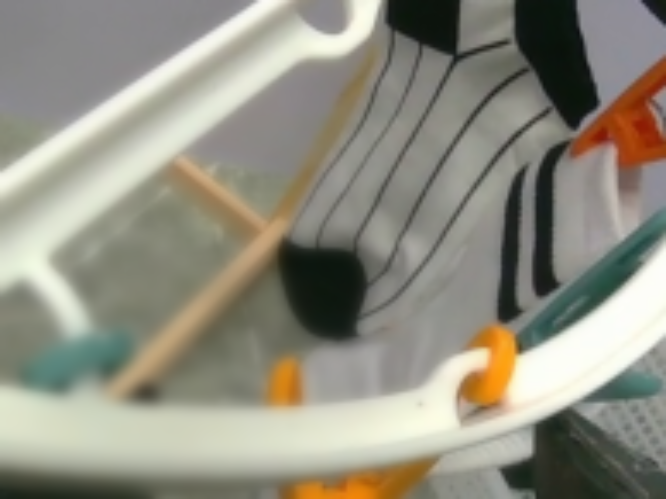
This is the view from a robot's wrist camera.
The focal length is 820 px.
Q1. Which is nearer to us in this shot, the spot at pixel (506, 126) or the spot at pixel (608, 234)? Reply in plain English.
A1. That would be the spot at pixel (608, 234).

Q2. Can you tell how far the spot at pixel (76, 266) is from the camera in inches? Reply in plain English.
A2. Roughly 23.1 inches from the viewpoint.

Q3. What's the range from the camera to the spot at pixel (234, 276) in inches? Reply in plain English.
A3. Roughly 22.9 inches from the viewpoint.

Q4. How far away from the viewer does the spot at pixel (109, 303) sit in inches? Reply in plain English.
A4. The depth is 22.8 inches.

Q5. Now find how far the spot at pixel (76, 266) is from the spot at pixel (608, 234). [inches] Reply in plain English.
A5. Best guess: 17.4 inches.

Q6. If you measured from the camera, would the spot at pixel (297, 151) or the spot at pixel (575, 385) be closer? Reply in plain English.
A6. The spot at pixel (575, 385) is closer to the camera.

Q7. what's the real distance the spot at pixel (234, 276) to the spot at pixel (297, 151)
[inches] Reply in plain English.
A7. 7.2 inches or so.

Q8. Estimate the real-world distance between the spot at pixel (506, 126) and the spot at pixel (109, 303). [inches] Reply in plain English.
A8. 14.8 inches

